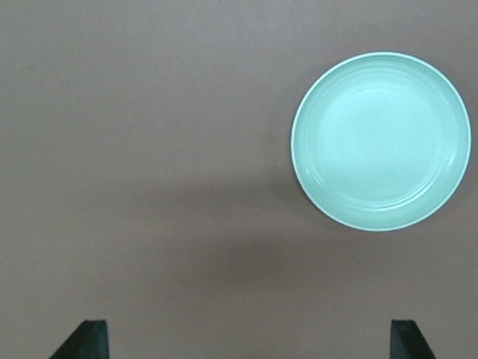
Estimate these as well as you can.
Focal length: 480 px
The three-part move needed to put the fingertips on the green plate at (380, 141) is 0.122 m to the right, 0.039 m up and 0.383 m forward.
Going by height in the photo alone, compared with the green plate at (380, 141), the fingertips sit lower.
